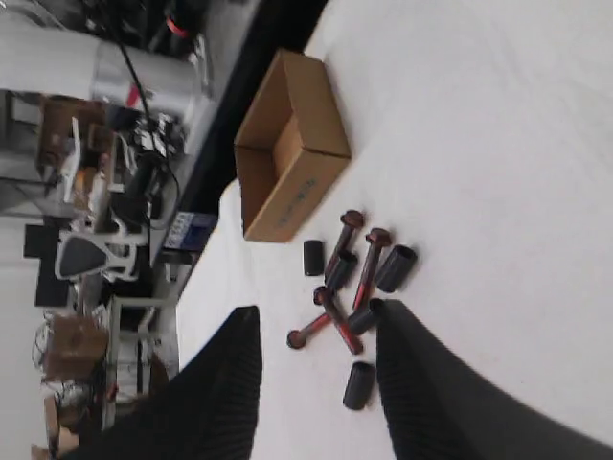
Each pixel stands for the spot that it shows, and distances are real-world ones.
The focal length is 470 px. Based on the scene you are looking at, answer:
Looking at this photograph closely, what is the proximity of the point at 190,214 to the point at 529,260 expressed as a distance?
72.0cm

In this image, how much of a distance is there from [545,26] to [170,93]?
684mm

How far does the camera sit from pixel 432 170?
326 mm

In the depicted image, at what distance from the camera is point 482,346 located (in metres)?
0.265

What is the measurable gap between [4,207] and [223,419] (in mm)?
3589

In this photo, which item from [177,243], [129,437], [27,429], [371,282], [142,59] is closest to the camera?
[129,437]

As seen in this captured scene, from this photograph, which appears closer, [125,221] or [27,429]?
[125,221]

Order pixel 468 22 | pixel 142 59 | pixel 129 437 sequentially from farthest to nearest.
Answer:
pixel 142 59 → pixel 468 22 → pixel 129 437

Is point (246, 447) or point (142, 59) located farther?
point (142, 59)

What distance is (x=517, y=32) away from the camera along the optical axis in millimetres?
282

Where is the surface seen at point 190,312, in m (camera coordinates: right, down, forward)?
(-0.202, 0.170, 0.780)

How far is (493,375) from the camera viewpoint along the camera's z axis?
256 mm

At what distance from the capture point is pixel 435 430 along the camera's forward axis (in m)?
0.074

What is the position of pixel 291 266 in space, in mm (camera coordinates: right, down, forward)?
(-22, 59, 488)

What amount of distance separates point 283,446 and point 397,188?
0.266m

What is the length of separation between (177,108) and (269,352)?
0.520m

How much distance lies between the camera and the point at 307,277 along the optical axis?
0.453m

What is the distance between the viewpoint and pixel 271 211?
45.7 centimetres

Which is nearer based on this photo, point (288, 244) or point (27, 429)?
point (288, 244)

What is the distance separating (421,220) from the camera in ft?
1.069

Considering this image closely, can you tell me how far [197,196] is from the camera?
2.788 feet

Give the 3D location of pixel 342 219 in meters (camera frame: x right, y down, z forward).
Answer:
(0.025, 0.009, 0.397)

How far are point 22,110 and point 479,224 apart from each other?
123.75 inches
